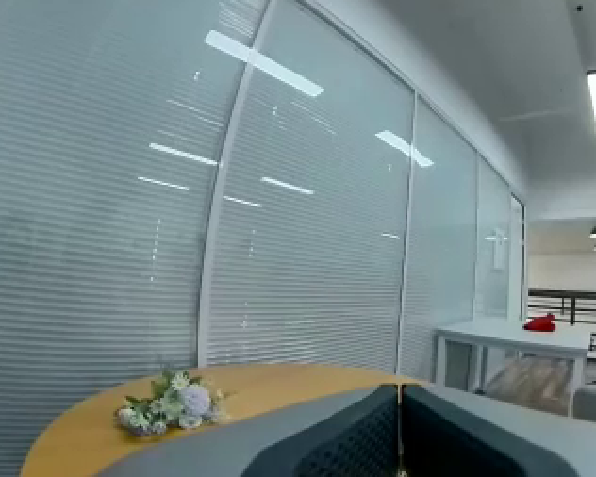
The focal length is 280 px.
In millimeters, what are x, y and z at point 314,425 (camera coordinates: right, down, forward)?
(2, 54, 76)

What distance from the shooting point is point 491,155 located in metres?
2.42

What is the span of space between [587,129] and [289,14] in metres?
3.98

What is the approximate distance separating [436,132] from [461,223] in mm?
733

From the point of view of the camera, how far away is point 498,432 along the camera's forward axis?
53mm

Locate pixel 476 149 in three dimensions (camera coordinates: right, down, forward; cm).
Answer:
(156.7, -85.1, 219.4)

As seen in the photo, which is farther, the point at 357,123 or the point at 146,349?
the point at 357,123

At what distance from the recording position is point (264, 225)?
1.10 metres

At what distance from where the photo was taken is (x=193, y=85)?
3.152 ft

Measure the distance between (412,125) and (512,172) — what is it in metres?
2.27

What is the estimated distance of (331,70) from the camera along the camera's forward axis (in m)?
1.29

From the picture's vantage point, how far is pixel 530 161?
3311mm

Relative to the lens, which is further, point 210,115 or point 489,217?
point 489,217

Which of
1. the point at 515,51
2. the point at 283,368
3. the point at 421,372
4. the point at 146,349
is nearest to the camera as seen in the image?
the point at 146,349

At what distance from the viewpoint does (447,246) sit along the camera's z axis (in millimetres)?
1818

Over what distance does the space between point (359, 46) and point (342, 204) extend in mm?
922

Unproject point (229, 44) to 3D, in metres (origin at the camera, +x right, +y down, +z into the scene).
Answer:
(-0.301, -0.728, 1.023)

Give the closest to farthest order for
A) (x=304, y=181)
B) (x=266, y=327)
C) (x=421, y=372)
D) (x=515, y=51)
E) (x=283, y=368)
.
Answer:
(x=283, y=368) → (x=266, y=327) → (x=304, y=181) → (x=421, y=372) → (x=515, y=51)

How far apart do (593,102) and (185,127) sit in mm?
3040

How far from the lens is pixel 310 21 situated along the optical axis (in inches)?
48.50

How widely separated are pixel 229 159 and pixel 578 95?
12.229 feet

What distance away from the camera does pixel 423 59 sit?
178.2cm

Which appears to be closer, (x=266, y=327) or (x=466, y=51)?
(x=266, y=327)
